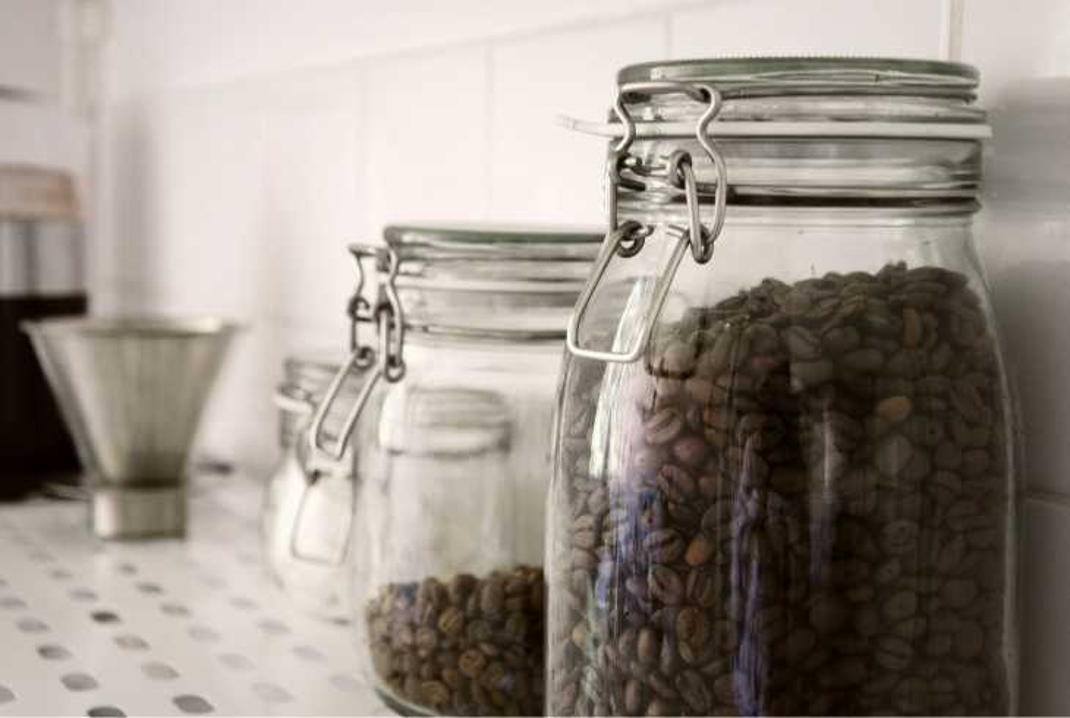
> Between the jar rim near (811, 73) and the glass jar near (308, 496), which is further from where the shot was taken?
glass jar
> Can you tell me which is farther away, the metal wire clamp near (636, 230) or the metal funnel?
metal funnel
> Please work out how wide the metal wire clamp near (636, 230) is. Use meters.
0.034
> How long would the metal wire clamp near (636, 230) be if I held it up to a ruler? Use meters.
0.084
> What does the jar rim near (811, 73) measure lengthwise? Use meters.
0.103
